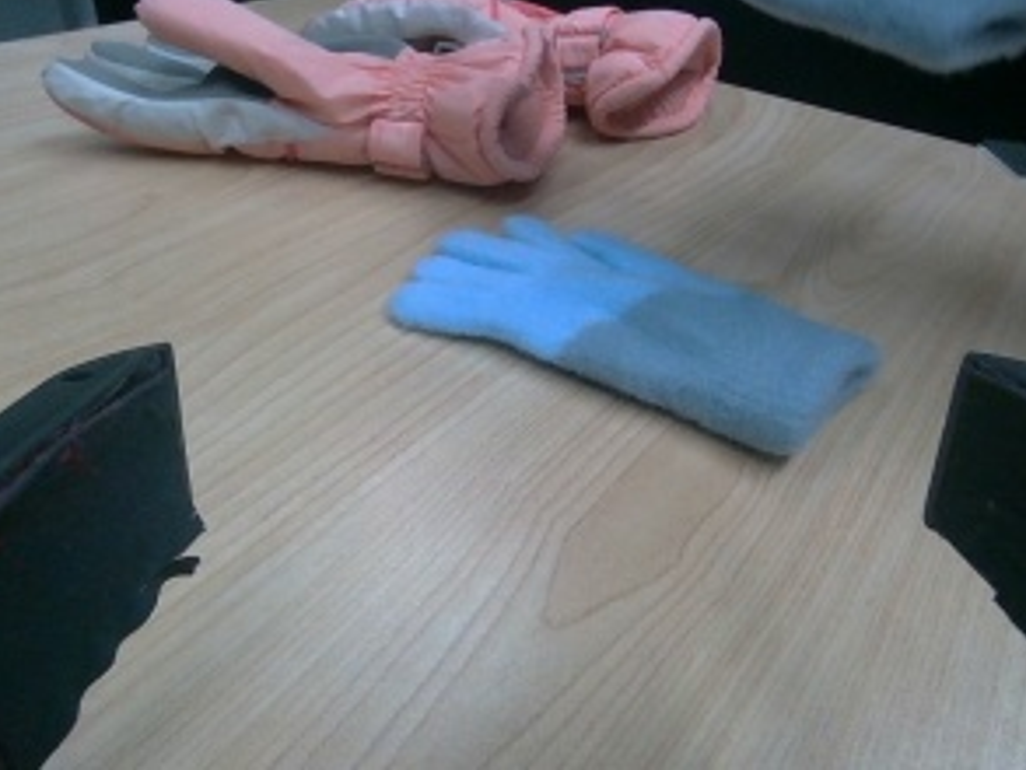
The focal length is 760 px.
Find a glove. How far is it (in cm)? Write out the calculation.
Pixel: (593, 306)
Opposite edges: (432, 255), (846, 398)
Span in the image = √((846 - 432)² + (398 - 255)²) = 438 px
Real span ≈ 13.0 cm
Distance from the camera = focal length · real span / span in the image = 760 · 13.0 / 438 = 22.6 cm
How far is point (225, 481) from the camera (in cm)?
17.5
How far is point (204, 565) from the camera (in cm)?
15.6
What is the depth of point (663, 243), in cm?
28.2
